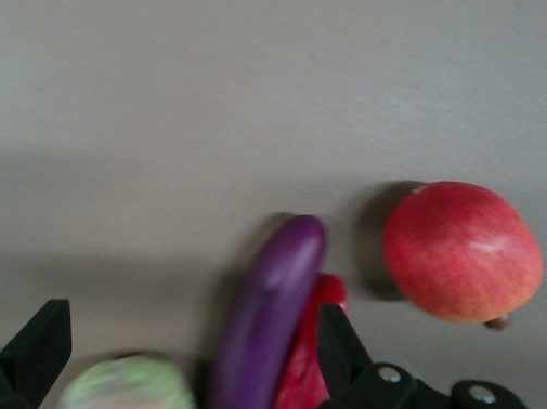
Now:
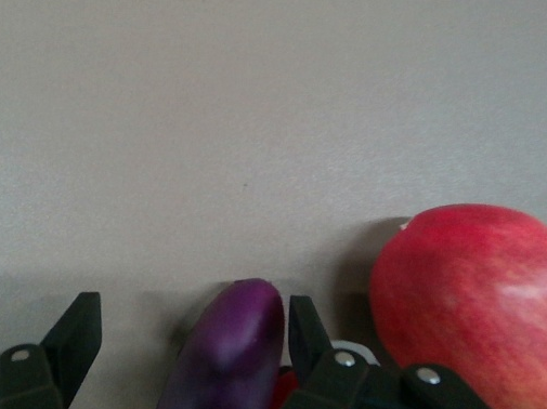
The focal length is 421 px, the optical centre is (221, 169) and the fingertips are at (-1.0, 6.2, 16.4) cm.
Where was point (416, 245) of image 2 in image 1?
[423, 209]
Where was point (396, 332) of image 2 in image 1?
[401, 262]
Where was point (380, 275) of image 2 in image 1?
[395, 223]
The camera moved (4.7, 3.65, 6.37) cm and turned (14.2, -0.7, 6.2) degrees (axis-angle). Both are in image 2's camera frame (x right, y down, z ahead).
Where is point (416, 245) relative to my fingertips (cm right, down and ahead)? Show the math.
Match in image 1: (423, 209)
Lens distortion: small
Without the rotation = (423, 209) rotated by (-14.2, 0.7, -6.2) degrees = (449, 295)
Disparity in y = 295 - 245 = 50 px
Pixels from centre = 295 - 169 = 126 px
Depth = (focal length * move down - pixels from centre * move ahead) / disparity = (421 * 3.65 - 126 * 6.37) / 50 = (1536.65 - 802.62) / 50 = 734.03 / 50 = 14.7 cm
Right of the camera = (x - centre x) * depth / focal length = (416 - 221) * 14.7 / 421 = 6.8 cm
Down from the camera = (y - centre y) * depth / focal length = (245 - 169) * 14.7 / 421 = 2.7 cm
From the fingertips = (right, down, depth) - fingertips = (6.8, 2.7, 14.7) - (-1.0, 6.2, 16.4) = (7.8, -3.5, -1.7) cm
Would the fingertips close on that exact spot? no
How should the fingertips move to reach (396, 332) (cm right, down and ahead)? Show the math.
Match in image 1: (401, 262)
Lens distortion: small
Without the rotation = (401, 262) rotated by (-14.2, 0.7, -6.2) degrees = (439, 358)
Disparity in x = 439 - 396 = 43 px
Pixels from centre = 439 - 221 = 218 px
Depth = (focal length * move right - pixels from centre * move ahead) / disparity = (421 * 4.7 - 218 * 6.37) / 43 = (1978.7 - 1388.66) / 43 = 590.04 / 43 = 13.7 cm
Right of the camera = (x - centre x) * depth / focal length = (396 - 221) * 13.7 / 421 = 5.7 cm
Down from the camera = (y - centre y) * depth / focal length = (332 - 169) * 13.7 / 421 = 5.3 cm
From the fingertips = (right, down, depth) - fingertips = (5.7, 5.3, 13.7) - (-1.0, 6.2, 16.4) = (6.7, -0.9, -2.7) cm
Would the fingertips close on that exact spot? no
